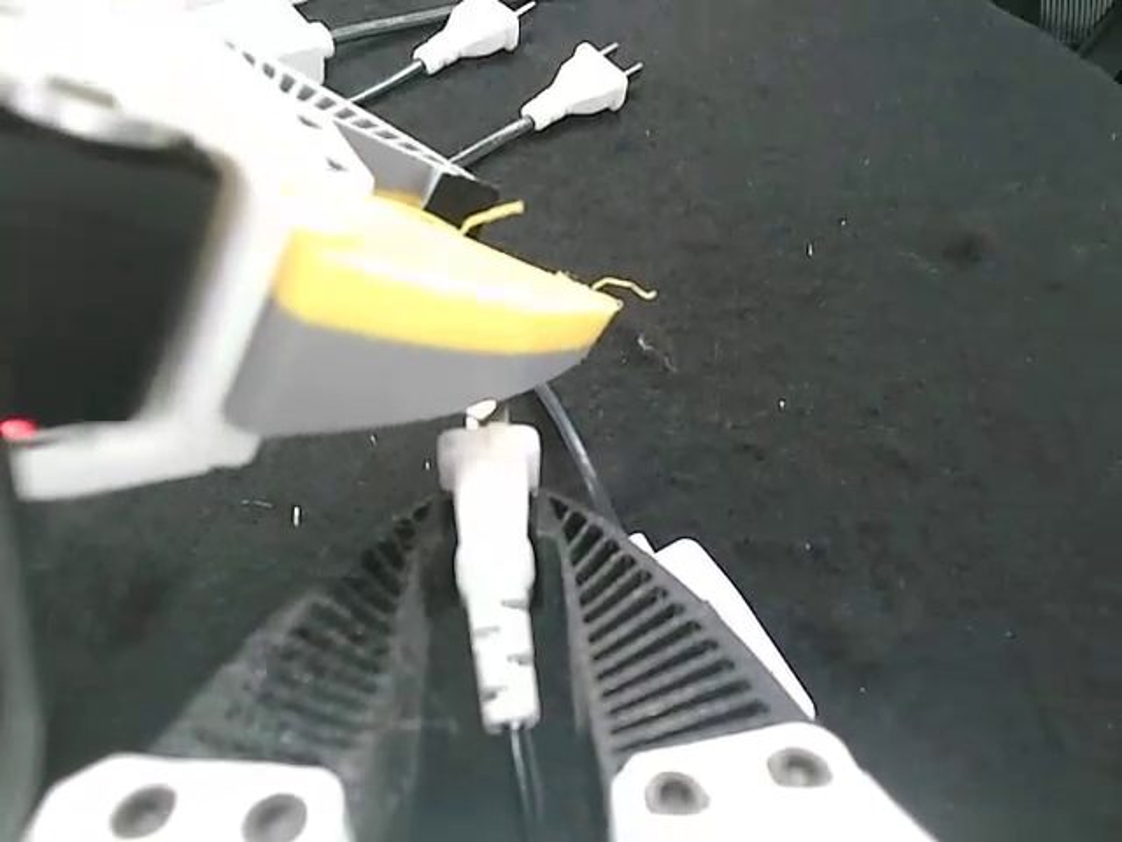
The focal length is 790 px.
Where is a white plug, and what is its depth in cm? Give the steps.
Pixel: (589, 86)
Edges: (558, 70), (603, 110)
Apparent span = √((603 − 558)² + (110 − 70)²) = 60 px
Real span ≈ 2.1 cm
Distance = focal length × real span ÷ apparent span = 790 × 2.1 ÷ 60 = 27.6 cm
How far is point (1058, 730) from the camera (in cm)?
20.1
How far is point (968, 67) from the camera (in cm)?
34.1
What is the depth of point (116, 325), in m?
0.073
